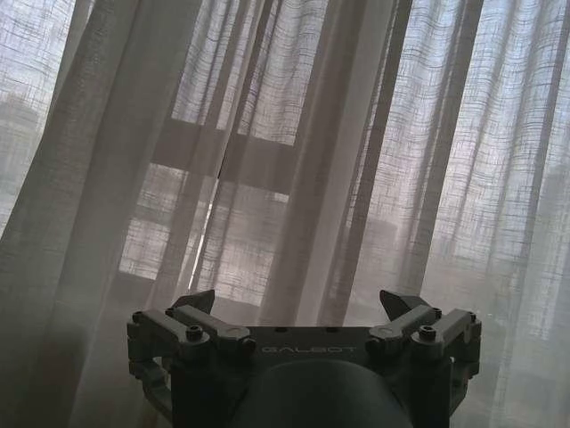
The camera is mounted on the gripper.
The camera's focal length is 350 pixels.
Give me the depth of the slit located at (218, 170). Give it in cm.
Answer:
Roughly 478.7 centimeters
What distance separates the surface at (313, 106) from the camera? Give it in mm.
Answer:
Roughly 4777 millimeters
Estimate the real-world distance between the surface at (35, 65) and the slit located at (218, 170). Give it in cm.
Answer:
Roughly 308.4 centimeters
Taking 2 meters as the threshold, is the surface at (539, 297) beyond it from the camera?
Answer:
Yes
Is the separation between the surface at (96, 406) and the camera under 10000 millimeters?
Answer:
Yes
